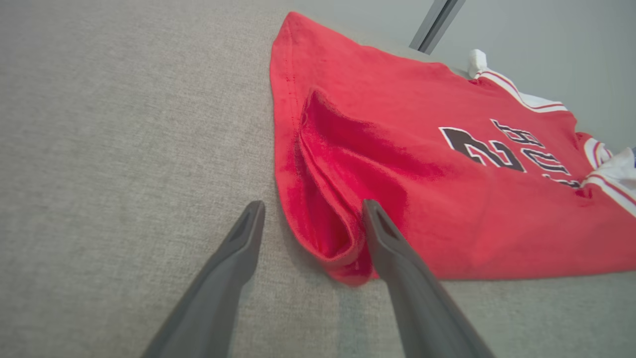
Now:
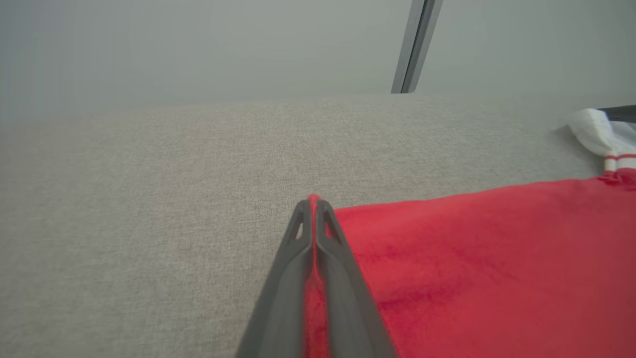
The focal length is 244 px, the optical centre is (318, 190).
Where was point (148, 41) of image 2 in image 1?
out of view
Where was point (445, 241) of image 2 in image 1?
[395, 99]
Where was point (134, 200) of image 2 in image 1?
[192, 13]
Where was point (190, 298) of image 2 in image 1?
[230, 66]
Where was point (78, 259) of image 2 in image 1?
[152, 25]
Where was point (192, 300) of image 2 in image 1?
[230, 67]
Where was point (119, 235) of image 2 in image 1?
[182, 25]
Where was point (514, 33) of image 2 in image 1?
[521, 45]
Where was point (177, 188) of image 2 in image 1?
[224, 18]
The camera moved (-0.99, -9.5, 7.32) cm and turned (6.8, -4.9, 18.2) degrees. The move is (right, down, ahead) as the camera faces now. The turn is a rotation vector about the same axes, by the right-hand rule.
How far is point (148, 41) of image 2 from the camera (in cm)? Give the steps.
Same point in image 1: out of view, so can't triangulate
Depth ≈ 40.7 cm
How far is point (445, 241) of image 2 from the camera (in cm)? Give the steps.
Same point in image 1: (395, 99)
Lens distortion: small
With the camera's turn undone = (395, 99) rotated by (-6.8, 4.9, -18.2) degrees = (387, 106)
Disparity in y = 106 - 241 = -135 px
Pixels from centre = 106 - 190 = -84 px
Depth = (focal length × move down - pixels from centre × move ahead) / disparity = (244 × (-9.5) - (-84) × 7.32) / (-135) = (-2318 - (-614.88)) / (-135) = -1703.12 / (-135) = 12.6 cm
